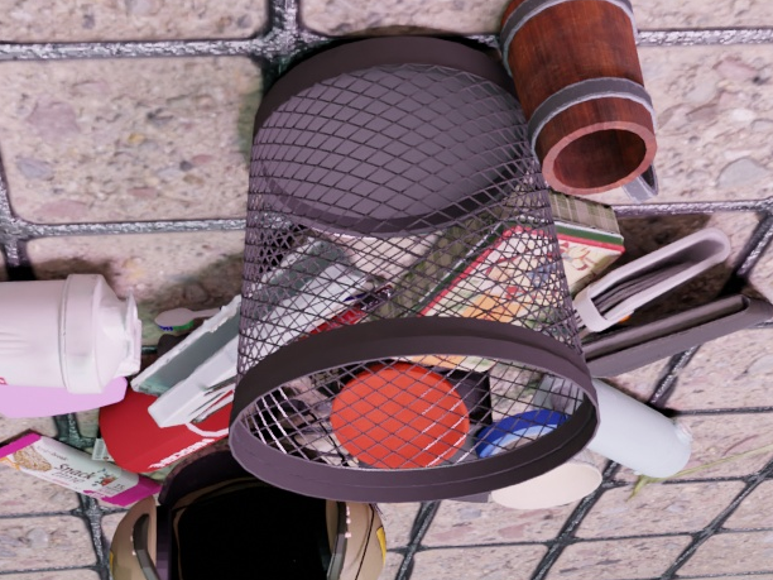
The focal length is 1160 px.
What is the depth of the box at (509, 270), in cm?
93.6
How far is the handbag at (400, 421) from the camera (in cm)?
115.5
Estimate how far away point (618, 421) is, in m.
1.131
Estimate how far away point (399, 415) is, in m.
1.014
